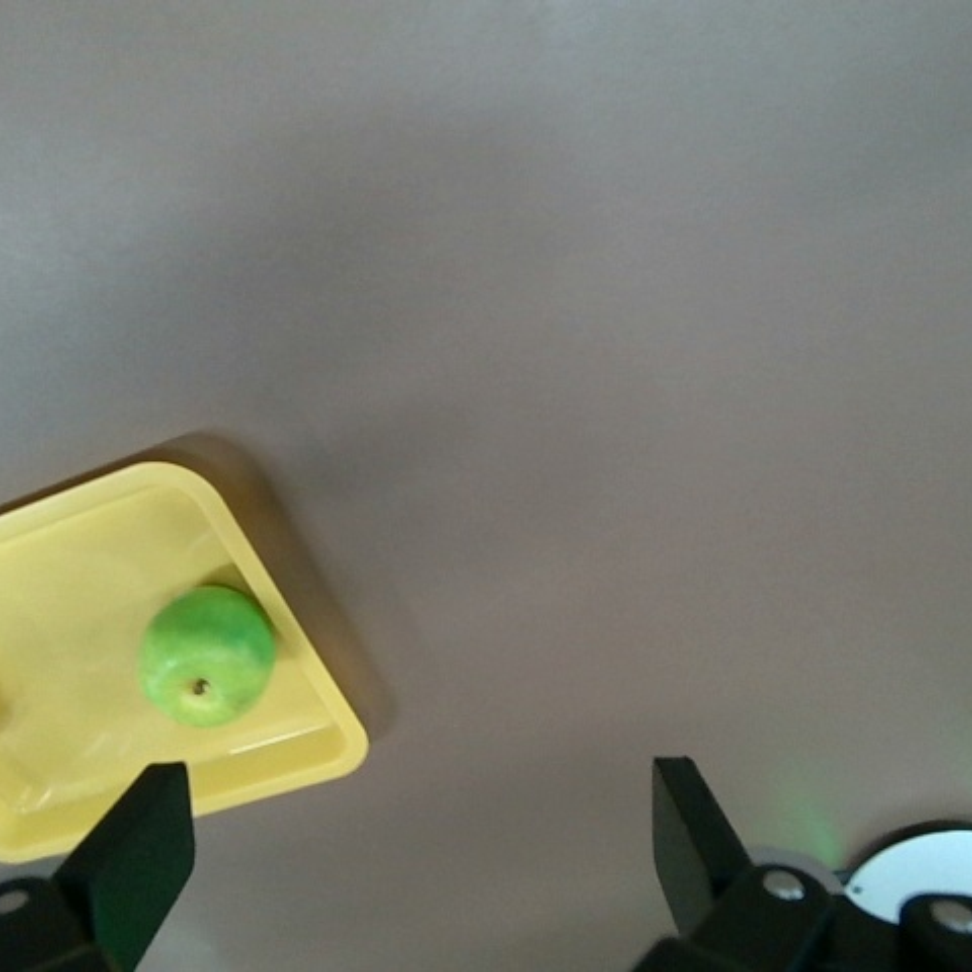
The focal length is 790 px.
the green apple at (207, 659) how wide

8.2 centimetres

